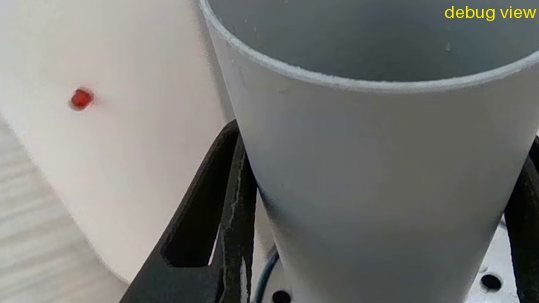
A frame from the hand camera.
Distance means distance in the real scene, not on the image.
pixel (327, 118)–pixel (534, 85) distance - 3 centimetres
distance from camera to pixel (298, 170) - 9 centimetres
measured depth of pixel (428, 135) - 7 centimetres
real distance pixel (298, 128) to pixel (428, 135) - 2 centimetres
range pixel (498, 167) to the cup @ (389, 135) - 3 centimetres
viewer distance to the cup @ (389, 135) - 7 centimetres
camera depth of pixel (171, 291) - 9 centimetres
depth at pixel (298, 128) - 8 centimetres
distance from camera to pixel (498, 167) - 8 centimetres
